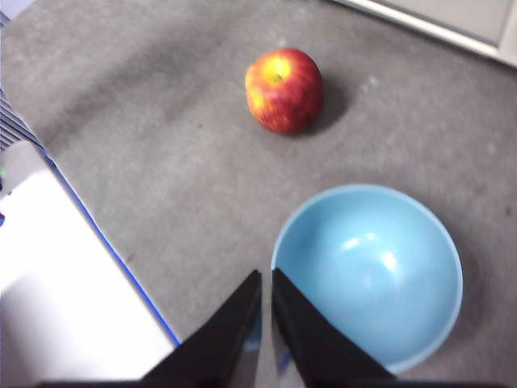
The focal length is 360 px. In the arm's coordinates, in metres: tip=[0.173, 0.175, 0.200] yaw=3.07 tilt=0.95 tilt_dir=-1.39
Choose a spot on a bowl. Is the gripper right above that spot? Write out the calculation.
Bowl: at (365, 250)
Where the gripper would land: (341, 353)
Offset right in the picture ≈ 0.028 m
Offset up in the picture ≈ 0.073 m
Picture right, in the arm's axes = (cos(yaw), sin(yaw)) = (cos(3.07), sin(3.07)) = (-0.997, 0.072)
Picture up, in the arm's axes = (-sin(yaw), cos(yaw)) = (-0.072, -0.997)
Move = offset right × picture right + offset up × picture up = 0.028 × (-0.997, 0.072) + 0.073 × (-0.072, -0.997) = (-0.033, -0.071) m
New position = tip + move = (0.173, 0.175) + (-0.033, -0.071) = (0.140, 0.104) m
Length of the move = √((-0.033)² + (-0.071)²) = 0.078 m
Lined up (within 0.02 m)? 0.078 ≥ 0.02, so no
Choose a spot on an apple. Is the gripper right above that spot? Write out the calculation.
Apple: at (284, 82)
Where the gripper would land: (341, 353)
Offset right in the picture ≈ -0.019 m
Offset up in the picture ≈ 0.210 m
Picture right, in the arm's axes = (cos(yaw), sin(yaw)) = (cos(3.07), sin(3.07)) = (-0.997, 0.072)
Picture up, in the arm's axes = (-sin(yaw), cos(yaw)) = (-0.072, -0.997)
Move = offset right × picture right + offset up × picture up = -0.019 × (-0.997, 0.072) + 0.210 × (-0.072, -0.997) = (0.004, -0.211) m
New position = tip + move = (0.173, 0.175) + (0.004, -0.211) = (0.177, -0.036) m
Length of the move = √(0.004² + (-0.211)²) = 0.211 m
Lined up (within 0.02 m)? 0.211 ≥ 0.02, so no
